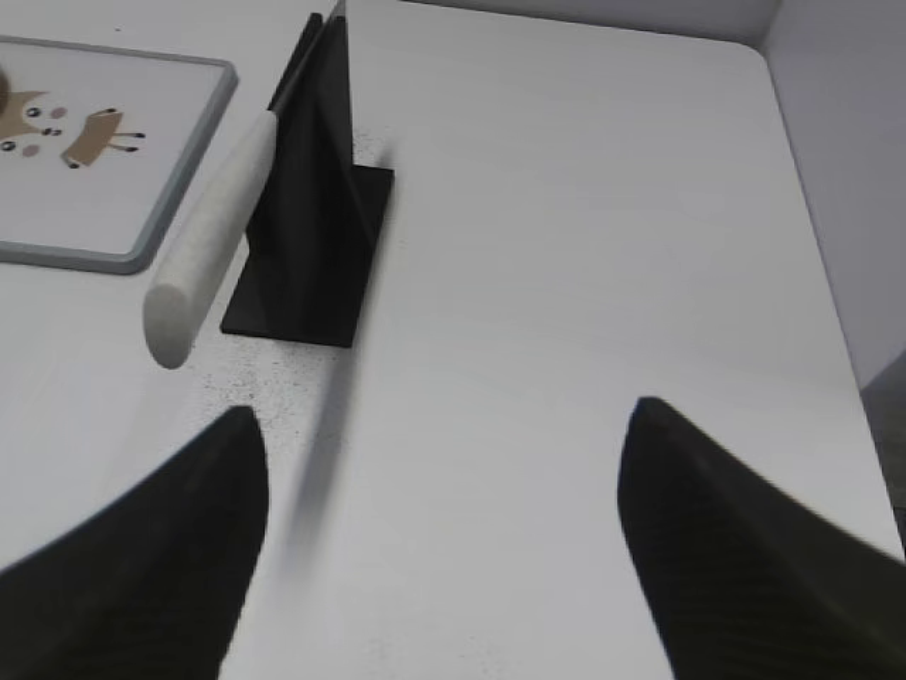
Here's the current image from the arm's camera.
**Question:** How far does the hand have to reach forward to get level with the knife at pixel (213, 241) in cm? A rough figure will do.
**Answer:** 15

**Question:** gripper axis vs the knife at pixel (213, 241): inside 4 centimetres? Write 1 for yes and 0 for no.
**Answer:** 0

